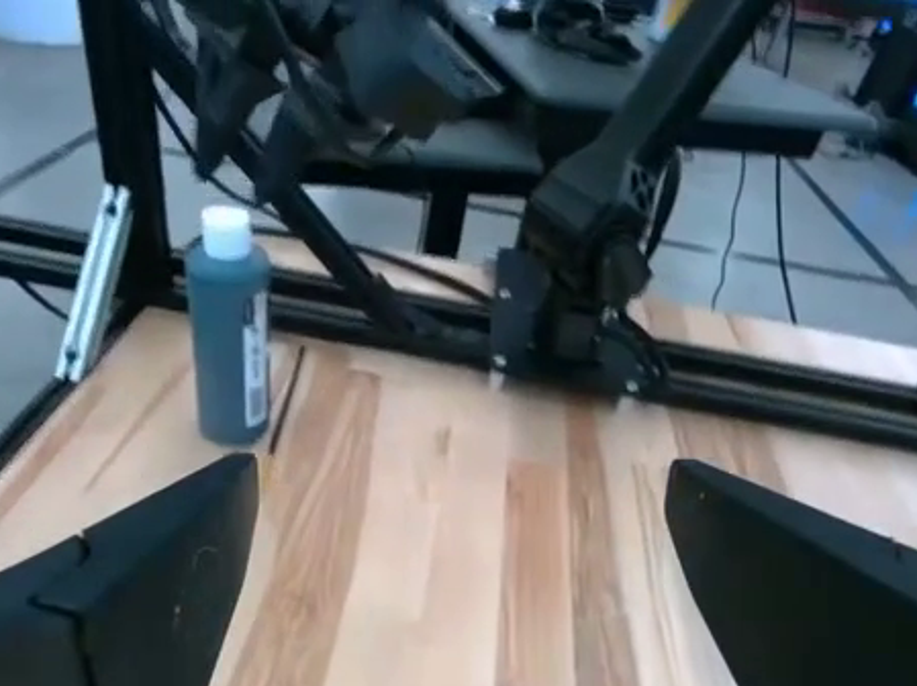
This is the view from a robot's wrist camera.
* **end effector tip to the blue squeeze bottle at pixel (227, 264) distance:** 30.8 cm
